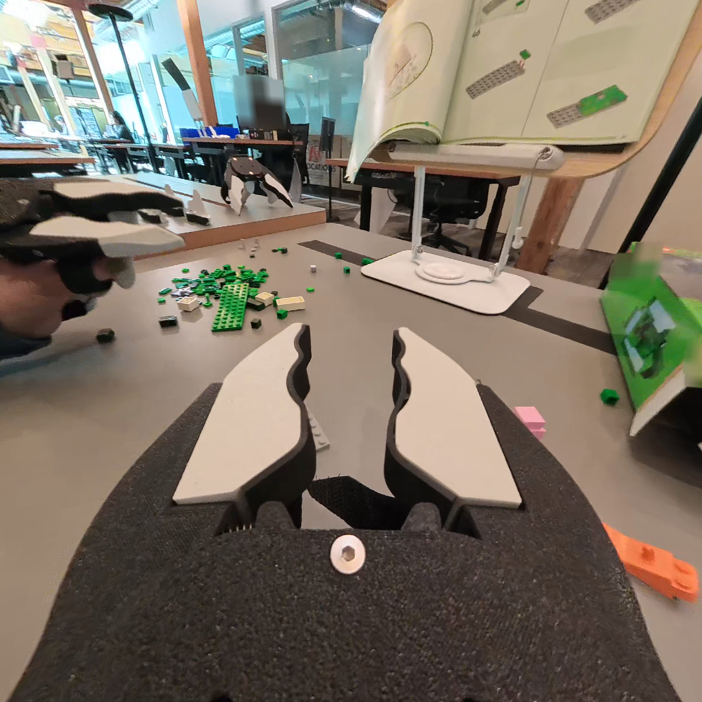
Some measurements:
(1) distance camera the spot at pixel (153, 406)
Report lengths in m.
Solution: 0.227
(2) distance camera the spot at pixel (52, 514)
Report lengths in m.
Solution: 0.161
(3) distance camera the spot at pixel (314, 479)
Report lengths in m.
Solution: 0.182
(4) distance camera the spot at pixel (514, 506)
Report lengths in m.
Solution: 0.061
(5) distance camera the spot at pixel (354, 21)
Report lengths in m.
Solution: 3.888
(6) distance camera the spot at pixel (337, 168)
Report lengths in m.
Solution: 4.979
